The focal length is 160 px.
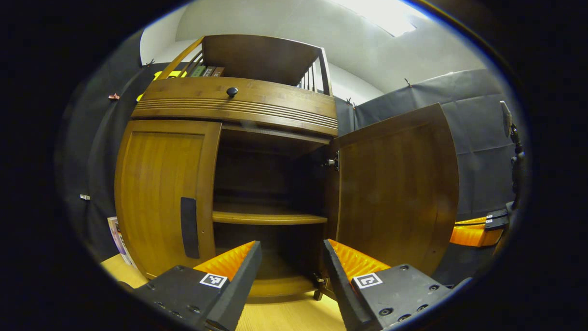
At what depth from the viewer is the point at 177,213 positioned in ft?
0.776

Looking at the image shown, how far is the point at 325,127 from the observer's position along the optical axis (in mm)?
390

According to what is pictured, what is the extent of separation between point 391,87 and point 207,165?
2.770 meters

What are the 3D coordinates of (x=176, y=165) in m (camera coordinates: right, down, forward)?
(-0.243, -0.001, 0.251)

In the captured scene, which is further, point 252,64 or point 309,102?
point 252,64

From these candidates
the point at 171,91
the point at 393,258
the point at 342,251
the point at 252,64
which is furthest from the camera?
the point at 252,64

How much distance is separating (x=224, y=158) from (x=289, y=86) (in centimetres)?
43.7

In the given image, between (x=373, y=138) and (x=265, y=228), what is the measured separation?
60.0cm

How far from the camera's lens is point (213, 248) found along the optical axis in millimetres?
250

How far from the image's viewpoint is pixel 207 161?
0.909ft

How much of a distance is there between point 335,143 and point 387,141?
16.0 centimetres

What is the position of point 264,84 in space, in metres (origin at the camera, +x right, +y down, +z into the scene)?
(-0.077, -0.247, 0.358)

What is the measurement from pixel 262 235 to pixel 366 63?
241.2 centimetres

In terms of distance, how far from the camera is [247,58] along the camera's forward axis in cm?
57.2

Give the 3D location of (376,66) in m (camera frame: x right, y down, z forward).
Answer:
(1.161, -1.562, 1.491)

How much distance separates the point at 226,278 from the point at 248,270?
30mm

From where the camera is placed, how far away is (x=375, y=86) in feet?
6.367

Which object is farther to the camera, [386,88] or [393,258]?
[386,88]

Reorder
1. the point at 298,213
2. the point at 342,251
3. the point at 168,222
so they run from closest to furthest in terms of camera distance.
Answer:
the point at 342,251, the point at 168,222, the point at 298,213

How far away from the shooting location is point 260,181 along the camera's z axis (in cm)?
66.6

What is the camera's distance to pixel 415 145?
7.57 inches

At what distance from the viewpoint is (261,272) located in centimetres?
42.7

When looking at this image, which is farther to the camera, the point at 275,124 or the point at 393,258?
the point at 275,124
